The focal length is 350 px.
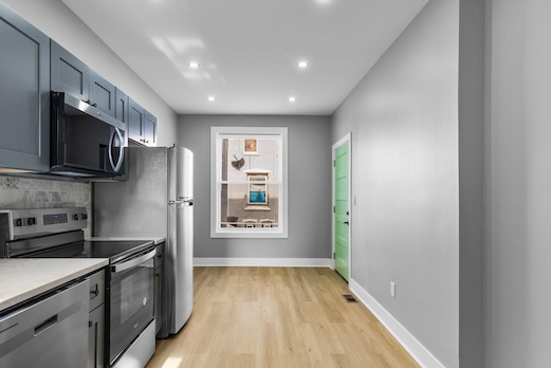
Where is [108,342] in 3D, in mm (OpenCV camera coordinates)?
(-958, 907, 1959)

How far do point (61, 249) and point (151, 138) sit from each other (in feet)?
6.31

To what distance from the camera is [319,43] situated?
3.20 metres

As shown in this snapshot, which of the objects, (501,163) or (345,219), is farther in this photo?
(345,219)

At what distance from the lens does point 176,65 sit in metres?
3.69

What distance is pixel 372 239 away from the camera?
3.69m

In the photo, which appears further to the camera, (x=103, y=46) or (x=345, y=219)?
(x=345, y=219)

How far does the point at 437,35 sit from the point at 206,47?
1.97 m

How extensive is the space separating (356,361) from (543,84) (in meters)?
2.13

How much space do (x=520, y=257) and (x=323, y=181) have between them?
170 inches

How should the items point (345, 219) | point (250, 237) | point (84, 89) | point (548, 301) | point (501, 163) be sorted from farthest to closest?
point (250, 237) > point (345, 219) > point (84, 89) > point (501, 163) > point (548, 301)

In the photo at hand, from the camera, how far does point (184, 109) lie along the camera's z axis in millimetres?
5601

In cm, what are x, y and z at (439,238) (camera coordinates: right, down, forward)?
(109, 36, 229)

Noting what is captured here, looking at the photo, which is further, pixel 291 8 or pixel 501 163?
pixel 291 8

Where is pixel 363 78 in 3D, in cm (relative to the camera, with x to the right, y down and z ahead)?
(103, -123, 408)

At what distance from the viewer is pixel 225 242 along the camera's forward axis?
589 cm

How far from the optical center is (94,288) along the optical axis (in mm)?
1855

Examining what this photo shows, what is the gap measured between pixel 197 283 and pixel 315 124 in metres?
3.27

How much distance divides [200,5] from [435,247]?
2392mm

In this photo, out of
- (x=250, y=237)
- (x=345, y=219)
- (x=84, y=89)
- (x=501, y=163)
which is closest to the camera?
(x=501, y=163)

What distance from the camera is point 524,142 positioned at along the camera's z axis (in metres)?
1.74

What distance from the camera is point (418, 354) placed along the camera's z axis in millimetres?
2547

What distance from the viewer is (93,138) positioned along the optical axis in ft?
7.49
